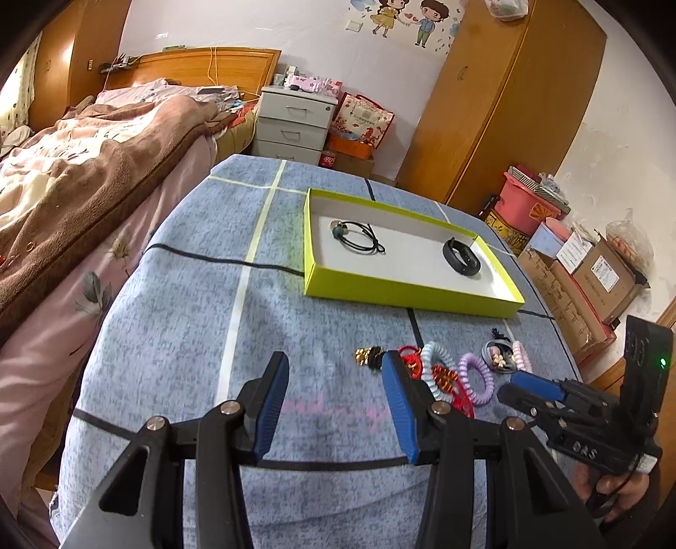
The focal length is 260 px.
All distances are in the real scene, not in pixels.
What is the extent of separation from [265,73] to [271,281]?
5.470 ft

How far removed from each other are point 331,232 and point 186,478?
274 mm

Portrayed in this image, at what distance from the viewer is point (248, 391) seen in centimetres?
8.5

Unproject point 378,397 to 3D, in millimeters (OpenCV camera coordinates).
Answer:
(32, 76, 174)

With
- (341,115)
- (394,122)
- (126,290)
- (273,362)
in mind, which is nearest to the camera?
(273,362)

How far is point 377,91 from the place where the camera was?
134.7 cm

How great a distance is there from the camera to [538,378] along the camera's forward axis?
6.97 inches

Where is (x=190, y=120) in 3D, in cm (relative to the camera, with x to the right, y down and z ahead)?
(-43.0, -51.1, 56.4)

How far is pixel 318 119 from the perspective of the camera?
1.113 metres

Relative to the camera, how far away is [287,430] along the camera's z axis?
0.455ft

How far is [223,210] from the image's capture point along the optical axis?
0.887 ft

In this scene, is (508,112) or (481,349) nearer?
(481,349)

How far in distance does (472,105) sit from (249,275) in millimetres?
1312

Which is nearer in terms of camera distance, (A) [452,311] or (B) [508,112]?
(A) [452,311]

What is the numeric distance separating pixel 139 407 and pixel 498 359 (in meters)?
0.300

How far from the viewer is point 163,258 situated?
0.631ft

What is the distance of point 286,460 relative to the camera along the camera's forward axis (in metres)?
0.126

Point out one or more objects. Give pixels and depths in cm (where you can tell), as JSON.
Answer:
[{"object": "blue cloth table", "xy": [203, 303], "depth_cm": 18.0}, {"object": "bed", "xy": [84, 169]}, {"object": "wardrobe", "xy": [499, 105], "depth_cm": 72.7}, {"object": "black cable", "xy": [220, 261]}, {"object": "black band", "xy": [463, 257]}, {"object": "lime-green tray", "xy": [405, 293], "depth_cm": 22.6}]
